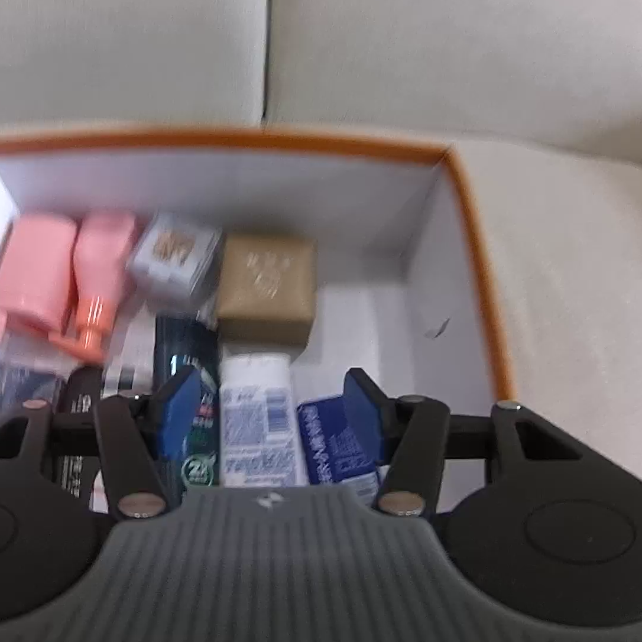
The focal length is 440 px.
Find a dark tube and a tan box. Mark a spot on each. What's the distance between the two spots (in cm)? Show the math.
Dark tube: pixel (192, 346), depth ≈ 25.8 cm
Tan box: pixel (269, 287), depth ≈ 26.4 cm
Difference in the image plane ≈ 5.8 cm
Depth difference = 26.4 − 25.8 = 0.6 cm
Straight-line distance = √(difference in the image plane² + depth difference²) = √(5.8² + 0.6²) = 5.8 cm
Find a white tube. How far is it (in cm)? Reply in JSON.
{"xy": [259, 417], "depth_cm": 24.4}
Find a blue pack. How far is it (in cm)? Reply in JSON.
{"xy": [328, 434], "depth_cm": 24.4}
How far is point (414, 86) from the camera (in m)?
0.449
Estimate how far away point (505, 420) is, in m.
0.077
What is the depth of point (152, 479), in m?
0.062
